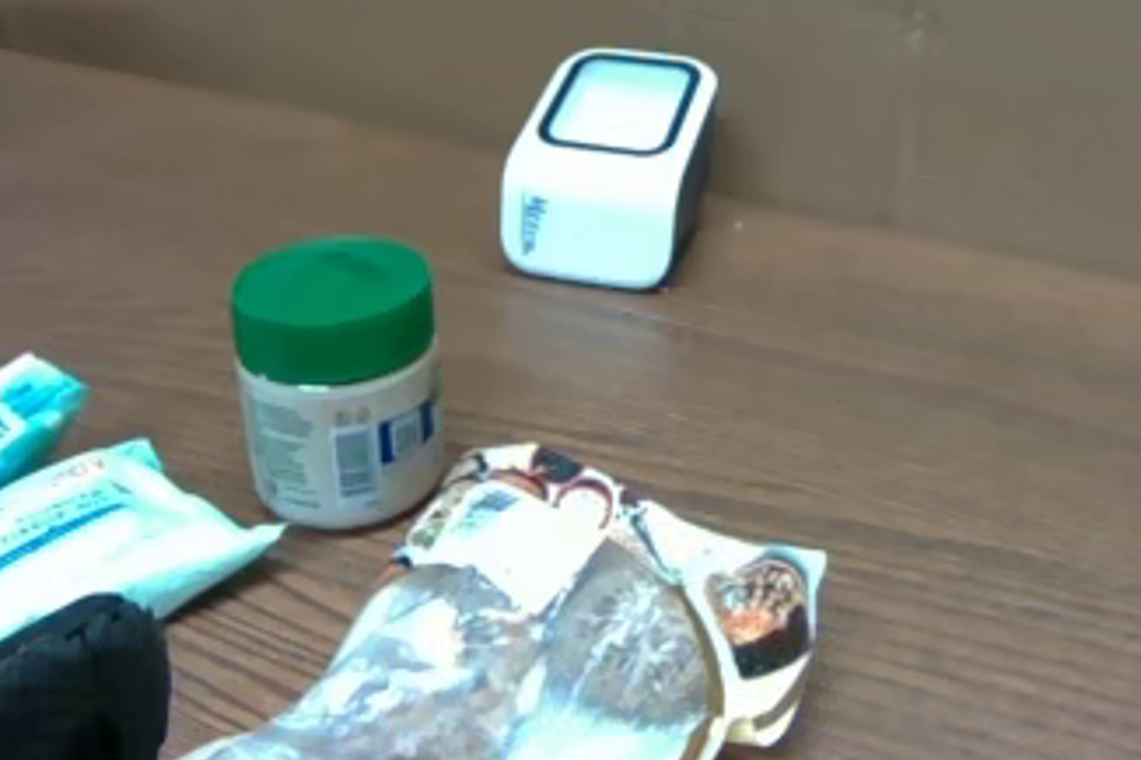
Straight-line distance, the jar @ (330, 299) to the packet @ (89, 527): 98 millimetres.
The estimated depth of the packet @ (89, 527) from the camera is 345 millimetres.
A ruler laid along the jar would read about 99 millimetres.
The physical width of the jar comes out to 62 millimetres.
Measured from the camera, the jar is 369 millimetres away.
